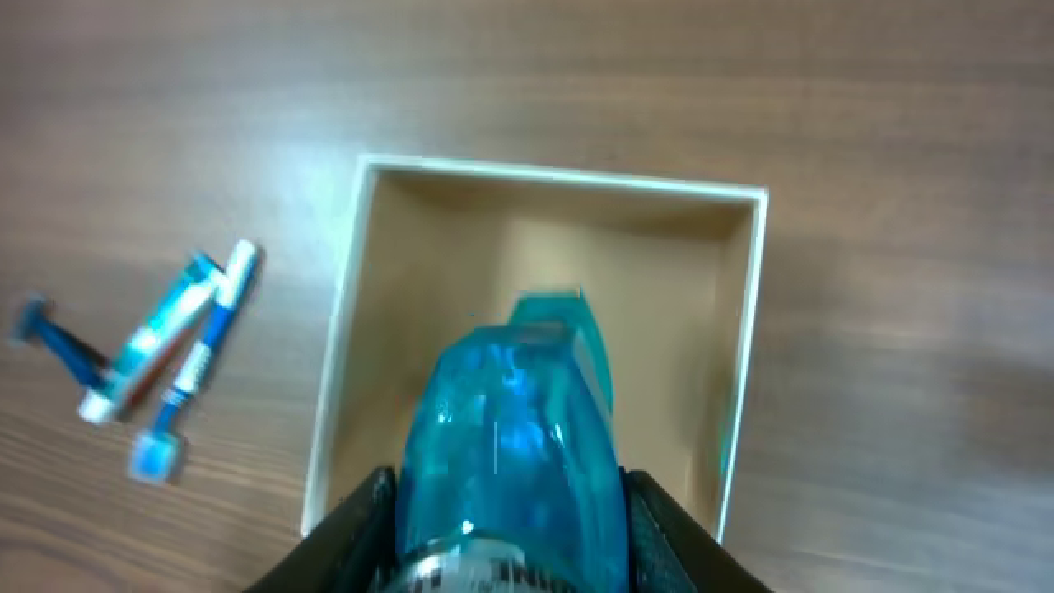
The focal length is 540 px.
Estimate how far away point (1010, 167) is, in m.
0.29
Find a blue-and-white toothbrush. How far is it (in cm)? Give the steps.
Location: (155, 450)
Endpoints: (145, 480), (240, 241)
Apparent span = √((240 − 145)² + (480 − 241)²) = 257 px
Actual span ≈ 18.8 cm
Distance from the camera = focal length × actual span ÷ apparent span = 540 × 18.8 ÷ 257 = 39.5 cm
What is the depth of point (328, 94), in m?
0.38
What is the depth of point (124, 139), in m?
0.42
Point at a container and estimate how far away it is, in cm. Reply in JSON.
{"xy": [473, 231], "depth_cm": 34.7}
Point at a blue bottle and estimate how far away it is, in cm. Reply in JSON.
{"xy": [511, 480], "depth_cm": 7.5}
